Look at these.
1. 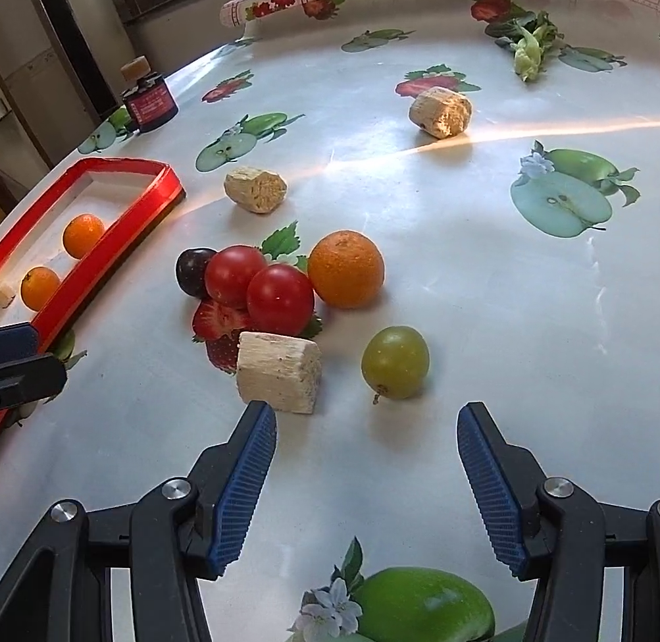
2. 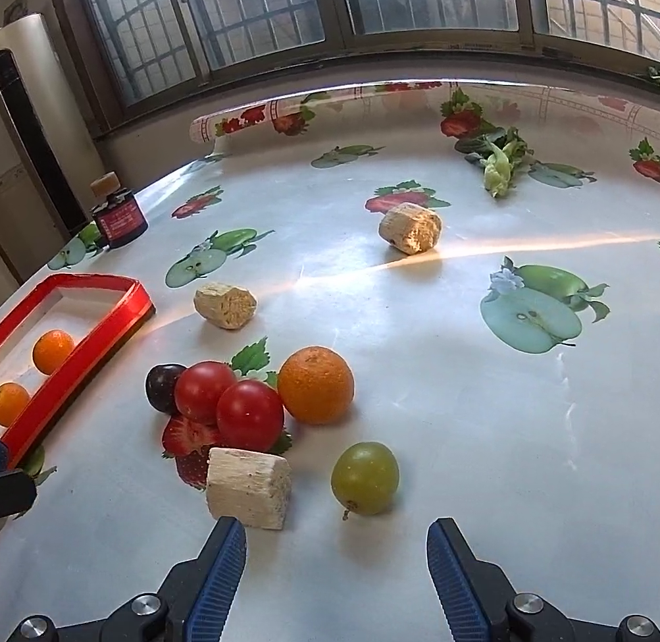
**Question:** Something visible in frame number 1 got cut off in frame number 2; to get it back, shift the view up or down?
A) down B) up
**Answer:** A

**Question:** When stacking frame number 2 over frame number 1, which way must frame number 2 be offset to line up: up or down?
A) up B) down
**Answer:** A

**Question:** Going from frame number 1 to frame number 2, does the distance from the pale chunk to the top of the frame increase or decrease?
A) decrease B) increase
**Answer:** B

